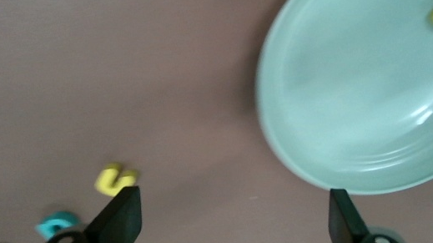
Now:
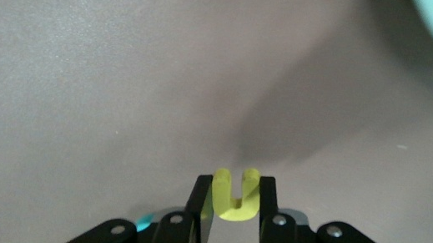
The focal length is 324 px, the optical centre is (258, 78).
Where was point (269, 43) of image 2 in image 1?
[172, 118]
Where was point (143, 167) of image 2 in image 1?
[65, 180]
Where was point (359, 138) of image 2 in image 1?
[226, 187]
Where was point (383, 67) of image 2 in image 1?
[248, 147]
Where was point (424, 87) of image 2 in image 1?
[275, 164]
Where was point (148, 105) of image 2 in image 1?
[77, 141]
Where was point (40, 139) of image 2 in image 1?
out of view
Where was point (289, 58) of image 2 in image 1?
[185, 129]
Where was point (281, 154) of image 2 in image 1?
[169, 189]
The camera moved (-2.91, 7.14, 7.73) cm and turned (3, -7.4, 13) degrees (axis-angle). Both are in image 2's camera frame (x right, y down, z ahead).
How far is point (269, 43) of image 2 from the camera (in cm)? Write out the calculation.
Same point in image 1: (172, 118)
Lens distortion: small
Corrected for the turn = (172, 118) rotated by (-3, 7.4, -13) degrees = (227, 148)
Shift in y = 148 − 43 = 105 px
Pixels from centre = 148 − 78 = 70 px
Depth = (focal length × move down − pixels from centre × move ahead) ÷ shift = (324 × 7.14 − 70 × 7.73) ÷ 105 = (2313.36 − 541.1) ÷ 105 = 1772.26 ÷ 105 = 16.9 cm
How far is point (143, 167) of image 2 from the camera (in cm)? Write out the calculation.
Same point in image 1: (65, 180)
Lens distortion: small
Corrected for the turn = (65, 180) rotated by (-3, 7.4, -13) degrees = (142, 227)
Shift in y = 227 − 167 = 60 px
Pixels from centre = 227 − 78 = 149 px
Depth = (focal length × move down − pixels from centre × move ahead) ÷ shift = (324 × 7.14 − 149 × 7.73) ÷ 60 = (2313.36 − 1151.77) ÷ 60 = 1161.59 ÷ 60 = 19.4 cm
